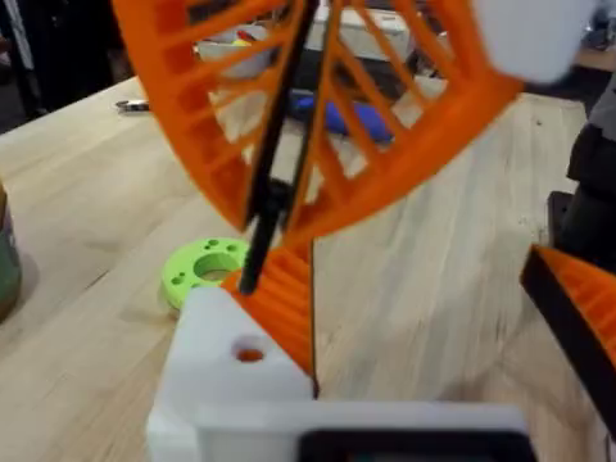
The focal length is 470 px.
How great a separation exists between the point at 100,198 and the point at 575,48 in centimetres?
51.1

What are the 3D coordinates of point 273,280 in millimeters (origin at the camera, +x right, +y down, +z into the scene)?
(-13, 20, 185)

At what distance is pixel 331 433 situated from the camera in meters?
0.09

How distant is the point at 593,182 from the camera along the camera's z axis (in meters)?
0.41

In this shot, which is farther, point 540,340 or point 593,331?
point 540,340

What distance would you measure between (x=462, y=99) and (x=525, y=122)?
74.2cm

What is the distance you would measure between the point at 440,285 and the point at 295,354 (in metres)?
0.34

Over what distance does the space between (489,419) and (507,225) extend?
46.3cm

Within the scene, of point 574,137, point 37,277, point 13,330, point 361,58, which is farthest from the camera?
point 361,58

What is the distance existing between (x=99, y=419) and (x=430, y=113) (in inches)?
11.68

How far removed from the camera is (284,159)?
0.61m

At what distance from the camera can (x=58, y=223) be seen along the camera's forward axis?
1.564 feet

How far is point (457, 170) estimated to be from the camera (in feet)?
2.01

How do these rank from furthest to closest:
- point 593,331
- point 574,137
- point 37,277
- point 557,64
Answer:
point 574,137, point 37,277, point 593,331, point 557,64

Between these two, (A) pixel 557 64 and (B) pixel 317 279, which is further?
(B) pixel 317 279

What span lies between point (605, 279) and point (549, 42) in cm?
12.2

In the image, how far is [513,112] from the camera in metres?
0.79

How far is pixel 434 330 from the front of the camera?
38.1 centimetres

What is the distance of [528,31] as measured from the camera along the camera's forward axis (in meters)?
0.09

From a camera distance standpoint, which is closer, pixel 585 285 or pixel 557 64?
pixel 557 64

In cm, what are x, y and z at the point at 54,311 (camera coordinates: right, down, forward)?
(-20.6, 6.5, 37.9)

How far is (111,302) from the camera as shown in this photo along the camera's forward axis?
0.39m

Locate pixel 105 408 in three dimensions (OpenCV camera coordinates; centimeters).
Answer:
(-13.5, 11.8, 31.0)
